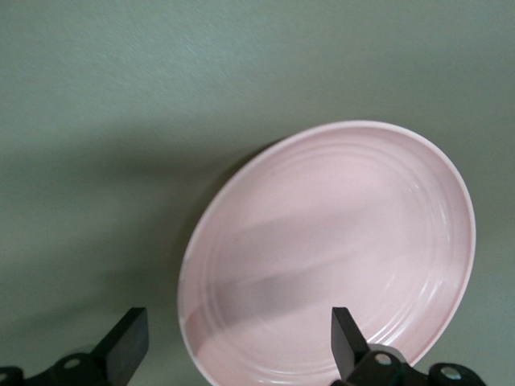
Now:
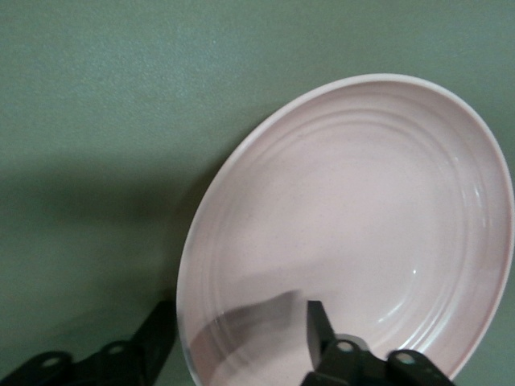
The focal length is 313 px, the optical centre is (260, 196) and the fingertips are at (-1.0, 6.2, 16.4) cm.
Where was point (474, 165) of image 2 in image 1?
[440, 188]
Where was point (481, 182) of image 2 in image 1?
[448, 203]
